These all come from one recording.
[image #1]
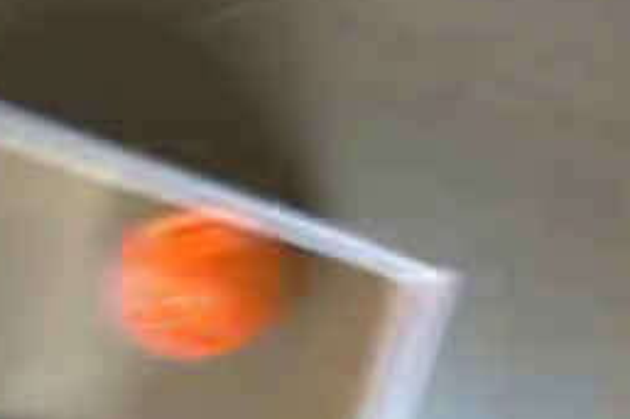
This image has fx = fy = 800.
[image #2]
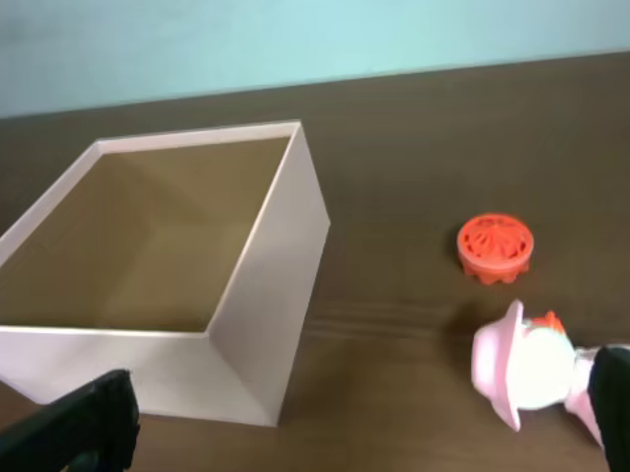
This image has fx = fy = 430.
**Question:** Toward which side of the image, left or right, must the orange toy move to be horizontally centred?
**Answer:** left

